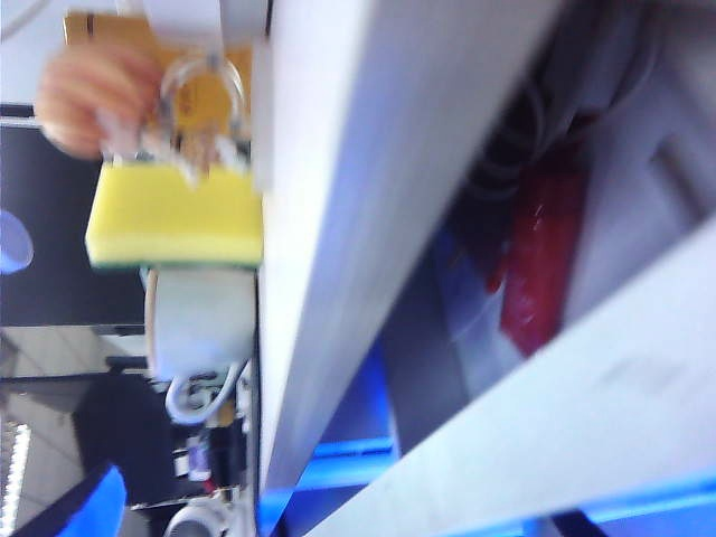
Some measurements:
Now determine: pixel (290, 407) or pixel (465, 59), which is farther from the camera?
pixel (290, 407)
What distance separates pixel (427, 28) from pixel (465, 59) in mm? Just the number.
7
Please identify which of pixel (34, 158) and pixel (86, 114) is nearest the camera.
pixel (86, 114)
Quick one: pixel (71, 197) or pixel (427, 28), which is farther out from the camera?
pixel (71, 197)
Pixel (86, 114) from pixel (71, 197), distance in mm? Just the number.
567
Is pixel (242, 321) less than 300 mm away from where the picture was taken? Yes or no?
no
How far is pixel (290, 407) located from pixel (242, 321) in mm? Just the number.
224
